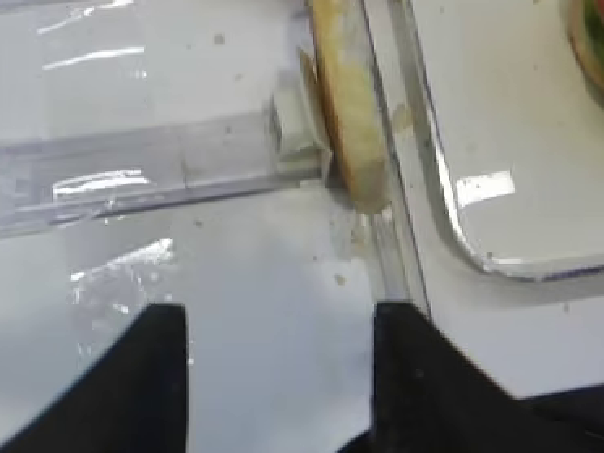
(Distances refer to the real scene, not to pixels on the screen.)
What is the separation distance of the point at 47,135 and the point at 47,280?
0.206 feet

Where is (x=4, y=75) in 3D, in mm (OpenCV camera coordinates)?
(-130, -66, 340)

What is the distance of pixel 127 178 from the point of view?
33.5 cm

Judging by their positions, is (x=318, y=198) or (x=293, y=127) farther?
(x=318, y=198)

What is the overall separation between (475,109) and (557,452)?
28.9 centimetres

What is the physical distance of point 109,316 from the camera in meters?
0.323

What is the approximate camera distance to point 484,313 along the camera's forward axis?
0.337m

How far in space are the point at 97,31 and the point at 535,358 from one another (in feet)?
0.770

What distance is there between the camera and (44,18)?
34.7 cm

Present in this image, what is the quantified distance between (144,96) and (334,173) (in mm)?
90

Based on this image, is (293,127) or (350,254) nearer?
(293,127)

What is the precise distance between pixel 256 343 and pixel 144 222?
0.226 feet

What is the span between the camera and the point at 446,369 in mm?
96

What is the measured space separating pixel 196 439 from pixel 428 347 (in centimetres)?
23.2

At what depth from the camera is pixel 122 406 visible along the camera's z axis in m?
0.087

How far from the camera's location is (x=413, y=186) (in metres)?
0.345

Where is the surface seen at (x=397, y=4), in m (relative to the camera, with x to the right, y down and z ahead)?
(0.044, -0.102, 0.361)

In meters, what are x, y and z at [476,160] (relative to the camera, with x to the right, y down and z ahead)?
(0.076, -0.029, 0.348)

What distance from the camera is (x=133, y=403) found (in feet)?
0.287

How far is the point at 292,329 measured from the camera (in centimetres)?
32.9
